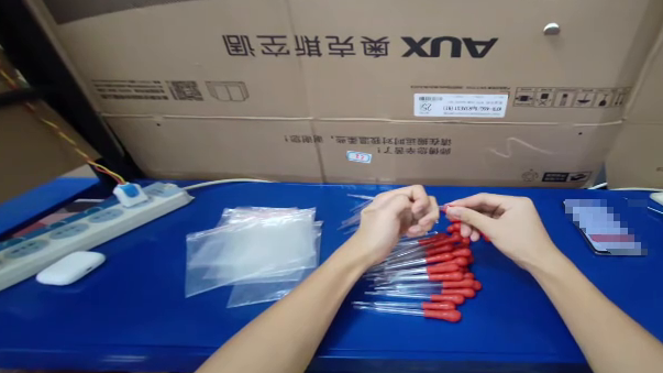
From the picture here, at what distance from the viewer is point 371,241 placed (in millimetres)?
382

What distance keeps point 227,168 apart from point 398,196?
426 mm

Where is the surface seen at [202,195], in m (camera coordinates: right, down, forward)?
(-0.217, 0.020, 0.692)

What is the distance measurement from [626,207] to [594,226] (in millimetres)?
101

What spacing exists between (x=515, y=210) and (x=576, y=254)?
188 mm

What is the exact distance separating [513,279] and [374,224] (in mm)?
210

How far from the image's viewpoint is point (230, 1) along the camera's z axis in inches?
19.68

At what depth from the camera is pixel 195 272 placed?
1.660 ft

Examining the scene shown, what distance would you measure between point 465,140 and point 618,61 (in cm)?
26.6

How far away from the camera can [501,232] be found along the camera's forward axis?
0.358 meters

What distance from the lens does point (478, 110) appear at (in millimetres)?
515

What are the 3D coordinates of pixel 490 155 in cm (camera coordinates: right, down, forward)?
(27.8, -7.1, 57.2)

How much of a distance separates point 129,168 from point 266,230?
1.268 feet

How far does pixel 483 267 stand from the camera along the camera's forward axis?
0.432 metres

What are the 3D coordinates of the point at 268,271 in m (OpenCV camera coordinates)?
(-0.074, 0.140, 0.476)

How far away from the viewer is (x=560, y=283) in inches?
12.41

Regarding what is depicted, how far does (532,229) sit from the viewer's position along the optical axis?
350mm

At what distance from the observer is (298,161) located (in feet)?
2.228
